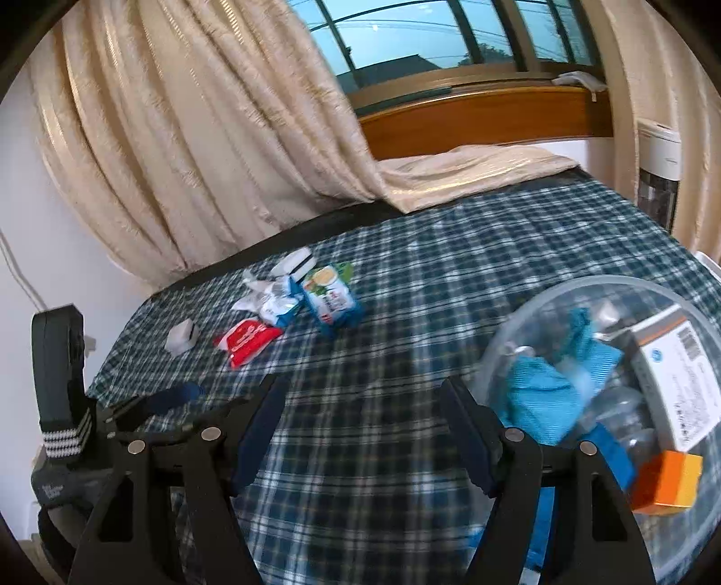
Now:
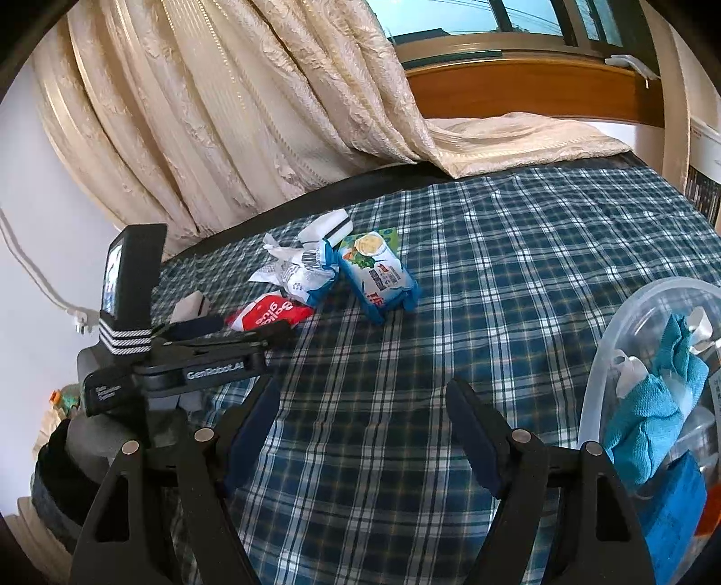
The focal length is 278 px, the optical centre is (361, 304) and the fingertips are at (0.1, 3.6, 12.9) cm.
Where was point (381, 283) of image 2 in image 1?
[331, 307]
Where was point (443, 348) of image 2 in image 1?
[377, 353]
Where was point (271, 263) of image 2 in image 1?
[249, 295]
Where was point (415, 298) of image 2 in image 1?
[358, 317]
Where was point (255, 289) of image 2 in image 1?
[237, 316]
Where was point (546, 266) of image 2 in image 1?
[471, 282]
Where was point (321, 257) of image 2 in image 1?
[287, 288]
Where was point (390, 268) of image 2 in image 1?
[339, 294]
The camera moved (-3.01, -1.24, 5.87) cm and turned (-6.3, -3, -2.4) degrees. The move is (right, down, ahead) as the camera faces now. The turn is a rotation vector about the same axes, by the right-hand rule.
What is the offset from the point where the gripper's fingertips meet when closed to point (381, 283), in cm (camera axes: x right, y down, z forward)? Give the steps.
Match in image 1: (331, 307)
Lens distortion: small
With the camera's turn undone = (331, 307) rotated by (6.3, 3, 2.4) degrees = (346, 275)
Parallax in x = 346 - 381 = -35 px
Pixels from centre = 346 - 361 = -15 px
Depth = (focal length * move right - pixels from centre * move ahead) / parallax = (278 * (-3.01) - (-15) * 5.87) / (-35) = (-836.78 - (-88.05)) / (-35) = -748.73 / (-35) = 21.4 cm
Right of the camera = (x - centre x) * depth / focal length = (381 - 361) * 21.4 / 278 = 1.5 cm
Down from the camera = (y - centre y) * depth / focal length = (283 - 304) * 21.4 / 278 = -1.6 cm
From the fingertips = (right, down, depth) - fingertips = (1.5, -1.6, 21.4) - (0.1, 3.6, 12.9) = (1.4, -5.2, 8.5) cm
Would closing now pinch that exact spot? no
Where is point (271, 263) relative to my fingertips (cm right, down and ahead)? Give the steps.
Match in image 1: (249, 295)
Lens distortion: small
With the camera's turn undone = (249, 295) rotated by (6.3, 3, 2.4) degrees = (266, 260)
Parallax in x = 266 - 271 = -5 px, too small to triangulate
Estimated depth: about 27.6 cm
Right of the camera: about -9.3 cm
Down from the camera: about -4.2 cm
From the fingertips = (right, down, depth) - fingertips = (-9.3, -4.2, 27.6) - (0.1, 3.6, 12.9) = (-9.4, -7.8, 14.7) cm
Would closing now pinch that exact spot? no
